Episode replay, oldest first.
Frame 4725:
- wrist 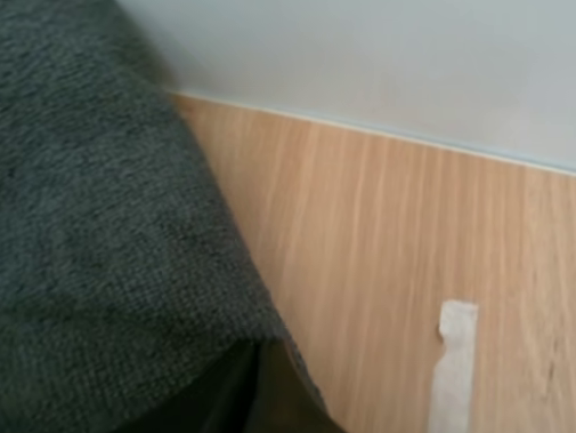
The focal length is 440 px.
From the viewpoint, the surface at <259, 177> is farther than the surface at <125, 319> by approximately 0.034 m.
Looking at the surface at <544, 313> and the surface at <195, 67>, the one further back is the surface at <195, 67>.
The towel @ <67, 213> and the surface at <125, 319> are 0.036 m apart.
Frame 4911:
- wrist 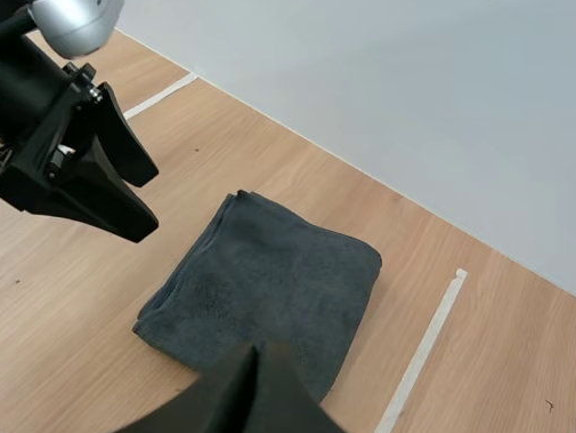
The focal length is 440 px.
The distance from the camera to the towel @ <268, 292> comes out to 0.418 m.
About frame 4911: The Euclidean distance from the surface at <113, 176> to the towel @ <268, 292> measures 0.200 m.
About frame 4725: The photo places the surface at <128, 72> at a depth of 0.143 m.
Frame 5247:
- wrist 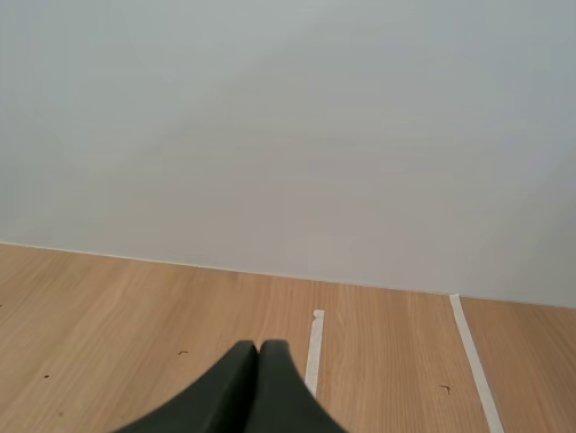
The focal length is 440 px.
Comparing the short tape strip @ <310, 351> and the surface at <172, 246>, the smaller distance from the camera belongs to the short tape strip @ <310, 351>.
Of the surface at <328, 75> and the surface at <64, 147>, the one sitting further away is the surface at <64, 147>.
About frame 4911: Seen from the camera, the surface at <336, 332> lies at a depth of 0.400 m.
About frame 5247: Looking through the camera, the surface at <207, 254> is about 0.558 m away.
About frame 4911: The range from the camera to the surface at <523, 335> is 0.444 m.
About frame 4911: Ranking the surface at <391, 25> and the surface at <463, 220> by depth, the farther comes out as the surface at <463, 220>.
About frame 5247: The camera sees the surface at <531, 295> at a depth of 0.520 m.
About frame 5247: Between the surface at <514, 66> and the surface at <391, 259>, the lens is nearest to the surface at <514, 66>.
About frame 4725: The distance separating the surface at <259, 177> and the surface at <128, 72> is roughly 0.052 m.
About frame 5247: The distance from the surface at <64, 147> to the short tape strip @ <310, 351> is 0.357 m.
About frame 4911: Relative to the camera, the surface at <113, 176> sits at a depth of 0.264 m.
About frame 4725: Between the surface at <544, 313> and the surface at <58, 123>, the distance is 0.158 m.
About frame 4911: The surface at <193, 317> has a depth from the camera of 0.397 m.
